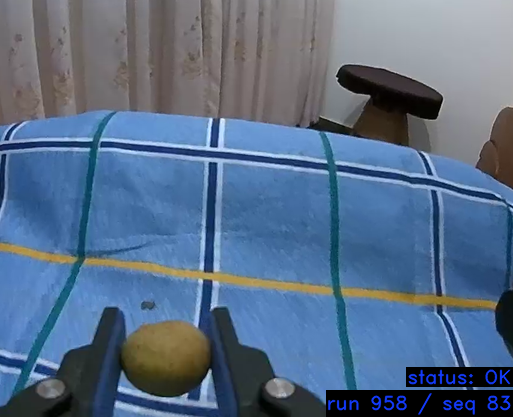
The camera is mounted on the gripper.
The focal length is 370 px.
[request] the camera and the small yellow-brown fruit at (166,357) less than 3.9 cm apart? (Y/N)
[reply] N
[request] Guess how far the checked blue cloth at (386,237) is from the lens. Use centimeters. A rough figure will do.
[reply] 23
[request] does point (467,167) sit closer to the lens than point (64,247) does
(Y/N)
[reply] N
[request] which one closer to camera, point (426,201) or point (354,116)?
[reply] point (426,201)
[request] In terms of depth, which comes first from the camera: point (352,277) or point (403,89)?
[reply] point (352,277)
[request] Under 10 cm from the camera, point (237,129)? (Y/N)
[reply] N
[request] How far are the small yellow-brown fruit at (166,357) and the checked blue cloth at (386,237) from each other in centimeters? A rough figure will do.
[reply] 18
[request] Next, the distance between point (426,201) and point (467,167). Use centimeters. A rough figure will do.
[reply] 7
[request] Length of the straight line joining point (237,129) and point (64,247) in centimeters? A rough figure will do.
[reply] 14
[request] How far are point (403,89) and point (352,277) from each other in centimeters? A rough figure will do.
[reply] 181
